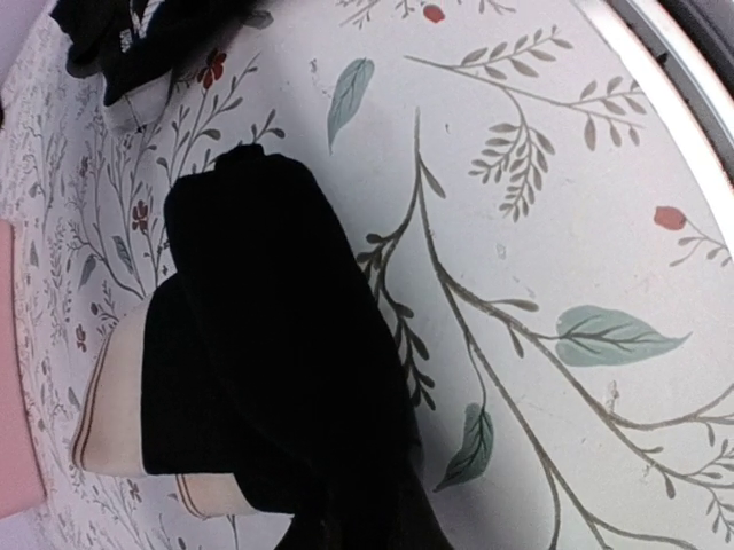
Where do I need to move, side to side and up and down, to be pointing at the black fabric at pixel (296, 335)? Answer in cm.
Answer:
1.4 centimetres to the left and 4.0 centimetres up
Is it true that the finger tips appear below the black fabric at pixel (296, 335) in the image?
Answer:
yes
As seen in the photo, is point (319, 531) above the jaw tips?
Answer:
no
